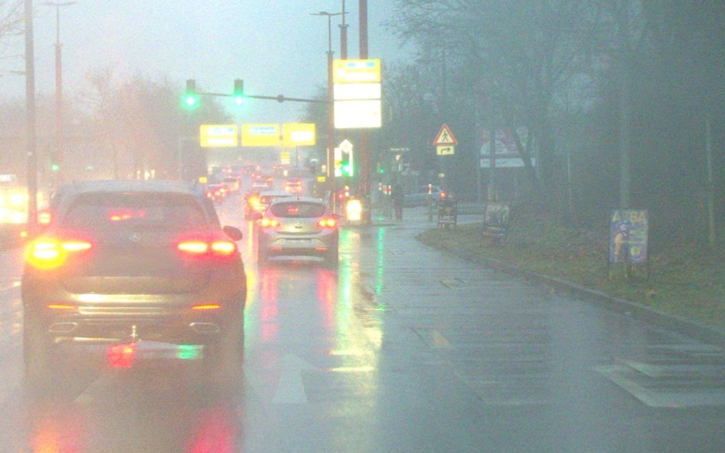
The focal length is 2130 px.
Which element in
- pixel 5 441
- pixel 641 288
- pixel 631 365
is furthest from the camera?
pixel 631 365

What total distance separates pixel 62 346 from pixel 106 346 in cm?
35

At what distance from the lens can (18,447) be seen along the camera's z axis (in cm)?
1661

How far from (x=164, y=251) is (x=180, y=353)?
2.68 feet

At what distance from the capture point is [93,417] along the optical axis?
16.8m

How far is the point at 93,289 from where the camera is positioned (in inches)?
671

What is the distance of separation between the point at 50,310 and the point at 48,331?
161 millimetres

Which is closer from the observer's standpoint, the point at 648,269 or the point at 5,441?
the point at 5,441

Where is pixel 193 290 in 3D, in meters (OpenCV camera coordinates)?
(-1.35, 0.50, 16.99)

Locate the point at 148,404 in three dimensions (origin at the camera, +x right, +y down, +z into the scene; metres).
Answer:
(-1.70, 1.41, 16.91)

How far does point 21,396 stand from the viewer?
1675 cm

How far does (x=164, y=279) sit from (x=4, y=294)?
4.14 feet

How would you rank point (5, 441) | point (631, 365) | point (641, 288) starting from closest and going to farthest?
point (5, 441) < point (641, 288) < point (631, 365)

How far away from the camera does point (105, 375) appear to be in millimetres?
16792

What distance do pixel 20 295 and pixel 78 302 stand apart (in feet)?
1.52

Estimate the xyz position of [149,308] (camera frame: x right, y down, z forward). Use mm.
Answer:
(-1691, 652, 16885)

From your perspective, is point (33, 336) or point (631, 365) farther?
point (631, 365)

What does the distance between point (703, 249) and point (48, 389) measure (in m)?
24.4

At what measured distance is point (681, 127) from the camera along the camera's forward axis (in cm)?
5026

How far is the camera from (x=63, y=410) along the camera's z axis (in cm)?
1683

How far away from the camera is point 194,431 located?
16864mm

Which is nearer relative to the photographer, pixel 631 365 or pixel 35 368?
pixel 35 368

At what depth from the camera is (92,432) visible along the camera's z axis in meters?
16.8
